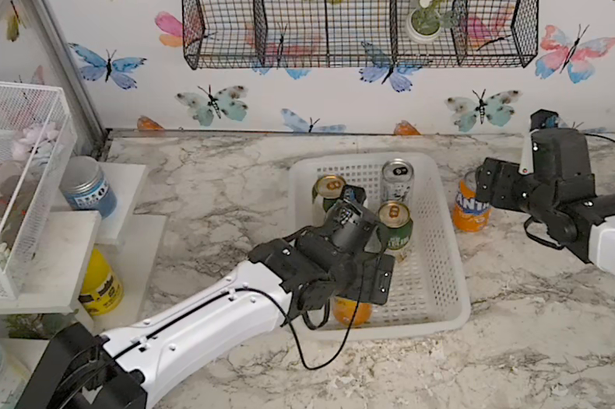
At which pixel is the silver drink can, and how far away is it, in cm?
(397, 174), 97.5 cm
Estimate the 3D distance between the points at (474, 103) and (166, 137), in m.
0.651
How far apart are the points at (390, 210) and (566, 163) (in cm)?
33.3
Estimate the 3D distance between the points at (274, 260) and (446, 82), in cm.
68.3
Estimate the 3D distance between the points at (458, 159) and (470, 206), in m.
0.209
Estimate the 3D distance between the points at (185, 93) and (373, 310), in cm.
58.8
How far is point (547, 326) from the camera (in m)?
0.962
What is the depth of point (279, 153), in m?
1.202
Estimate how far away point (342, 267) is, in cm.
70.6
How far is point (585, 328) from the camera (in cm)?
95.7
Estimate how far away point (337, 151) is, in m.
1.213
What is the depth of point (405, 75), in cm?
115.8
